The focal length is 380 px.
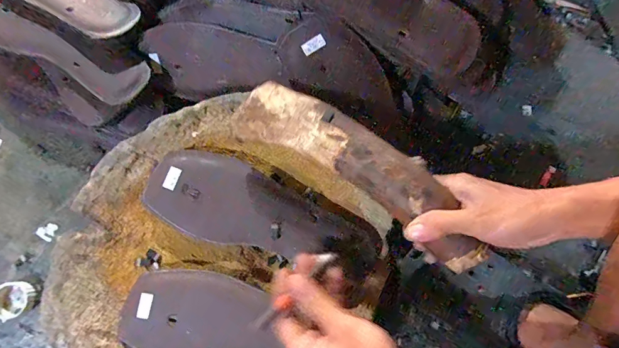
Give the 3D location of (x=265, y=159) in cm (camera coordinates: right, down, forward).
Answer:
(-5.1, -1.7, 44.4)

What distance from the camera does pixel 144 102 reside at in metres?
0.44

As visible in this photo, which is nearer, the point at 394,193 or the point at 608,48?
the point at 394,193

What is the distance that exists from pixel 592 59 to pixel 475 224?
1.418ft

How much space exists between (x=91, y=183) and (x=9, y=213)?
0.17m

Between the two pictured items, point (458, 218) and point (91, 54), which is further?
point (91, 54)

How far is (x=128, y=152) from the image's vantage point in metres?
0.42

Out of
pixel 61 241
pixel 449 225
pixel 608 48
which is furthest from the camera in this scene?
pixel 608 48

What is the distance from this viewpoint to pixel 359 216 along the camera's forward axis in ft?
1.42

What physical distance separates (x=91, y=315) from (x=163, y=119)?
22.4 centimetres

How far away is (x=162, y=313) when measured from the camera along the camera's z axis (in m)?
0.39

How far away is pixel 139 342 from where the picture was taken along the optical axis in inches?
15.25

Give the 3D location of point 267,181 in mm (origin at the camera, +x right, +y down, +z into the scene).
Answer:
(-48, 9, 430)

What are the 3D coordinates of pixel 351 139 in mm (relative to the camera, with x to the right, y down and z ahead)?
(39, -32, 350)

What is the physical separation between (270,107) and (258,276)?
18.1cm

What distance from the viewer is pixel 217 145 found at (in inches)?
17.41

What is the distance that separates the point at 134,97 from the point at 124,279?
206 mm

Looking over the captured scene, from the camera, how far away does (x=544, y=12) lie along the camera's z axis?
0.57 m

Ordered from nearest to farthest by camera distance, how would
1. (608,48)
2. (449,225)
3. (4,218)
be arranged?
(449,225)
(4,218)
(608,48)

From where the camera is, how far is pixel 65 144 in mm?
501

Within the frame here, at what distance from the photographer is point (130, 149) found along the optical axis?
425mm

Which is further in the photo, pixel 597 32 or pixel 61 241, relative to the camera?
pixel 597 32

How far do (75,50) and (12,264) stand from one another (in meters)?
0.28
